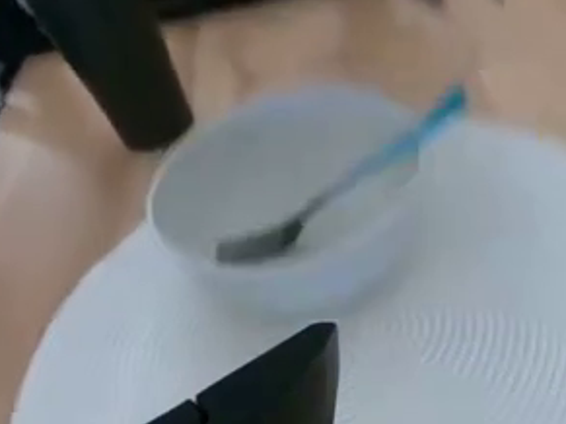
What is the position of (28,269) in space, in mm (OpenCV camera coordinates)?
(-164, 39, 459)

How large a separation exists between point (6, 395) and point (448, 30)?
1.357ft

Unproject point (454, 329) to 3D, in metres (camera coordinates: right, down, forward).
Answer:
(0.088, 0.061, 0.312)

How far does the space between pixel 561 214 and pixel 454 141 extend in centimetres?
10.1

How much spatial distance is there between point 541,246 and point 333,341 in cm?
26.8

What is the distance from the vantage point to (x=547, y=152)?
1.248ft

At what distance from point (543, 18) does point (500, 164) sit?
18.7 cm

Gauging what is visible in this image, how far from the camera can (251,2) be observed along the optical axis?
67.3cm

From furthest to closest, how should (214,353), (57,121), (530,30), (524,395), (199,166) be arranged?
(57,121) → (530,30) → (199,166) → (214,353) → (524,395)

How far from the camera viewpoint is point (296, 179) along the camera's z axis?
42.2 centimetres

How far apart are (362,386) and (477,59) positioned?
295mm

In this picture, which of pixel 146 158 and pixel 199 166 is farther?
pixel 146 158

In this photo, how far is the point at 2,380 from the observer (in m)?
0.391

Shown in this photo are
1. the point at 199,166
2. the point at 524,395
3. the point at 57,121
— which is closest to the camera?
the point at 524,395

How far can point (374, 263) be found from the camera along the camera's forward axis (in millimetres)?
334

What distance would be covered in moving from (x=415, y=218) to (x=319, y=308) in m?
0.083

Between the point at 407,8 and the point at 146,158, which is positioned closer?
the point at 146,158

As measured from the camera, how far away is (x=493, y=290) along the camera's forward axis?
0.321m

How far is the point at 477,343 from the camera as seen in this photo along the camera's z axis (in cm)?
30.1

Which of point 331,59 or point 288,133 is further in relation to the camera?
point 331,59

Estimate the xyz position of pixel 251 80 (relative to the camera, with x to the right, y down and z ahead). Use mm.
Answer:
(-23, -111, 557)

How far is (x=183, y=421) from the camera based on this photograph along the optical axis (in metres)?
0.072

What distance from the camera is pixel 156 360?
1.184 feet
